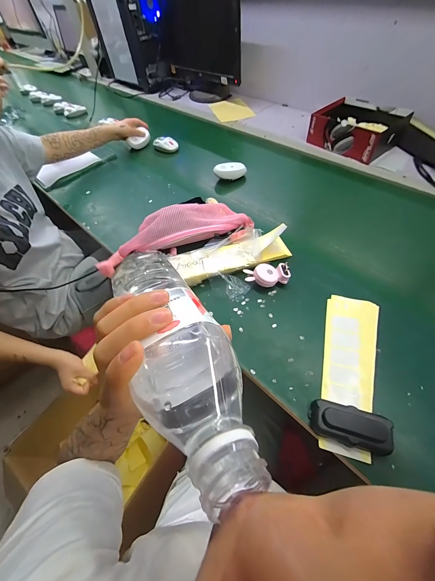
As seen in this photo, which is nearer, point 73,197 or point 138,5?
point 73,197

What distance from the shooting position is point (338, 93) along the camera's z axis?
898 millimetres

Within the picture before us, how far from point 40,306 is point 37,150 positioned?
0.482 m

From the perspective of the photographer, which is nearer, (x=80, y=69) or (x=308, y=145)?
(x=308, y=145)

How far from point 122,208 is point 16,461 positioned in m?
0.775

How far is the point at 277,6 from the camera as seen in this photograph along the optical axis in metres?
0.955

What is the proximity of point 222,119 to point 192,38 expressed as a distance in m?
0.337

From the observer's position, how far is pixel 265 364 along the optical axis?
429mm

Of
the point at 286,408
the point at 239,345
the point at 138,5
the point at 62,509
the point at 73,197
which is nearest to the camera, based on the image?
the point at 62,509

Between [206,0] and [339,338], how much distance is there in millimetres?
1263

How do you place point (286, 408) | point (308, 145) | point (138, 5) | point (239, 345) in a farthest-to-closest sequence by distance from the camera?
1. point (138, 5)
2. point (308, 145)
3. point (239, 345)
4. point (286, 408)

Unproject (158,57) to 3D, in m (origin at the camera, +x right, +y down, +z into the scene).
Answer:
(-0.284, -1.114, 1.164)

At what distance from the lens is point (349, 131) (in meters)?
0.733

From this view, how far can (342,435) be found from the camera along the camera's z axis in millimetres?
340

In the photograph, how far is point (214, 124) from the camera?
3.444ft

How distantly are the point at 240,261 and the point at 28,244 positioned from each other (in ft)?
1.665

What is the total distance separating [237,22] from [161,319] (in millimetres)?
1256

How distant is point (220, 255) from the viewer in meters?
0.549

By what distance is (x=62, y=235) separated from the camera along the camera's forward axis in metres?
0.742

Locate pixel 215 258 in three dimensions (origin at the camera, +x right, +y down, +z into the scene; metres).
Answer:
(-0.005, -0.072, 0.550)

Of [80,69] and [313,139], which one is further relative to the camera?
[80,69]

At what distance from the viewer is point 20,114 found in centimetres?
123.9

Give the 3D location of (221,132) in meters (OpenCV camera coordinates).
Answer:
(0.018, -0.670, 1.032)
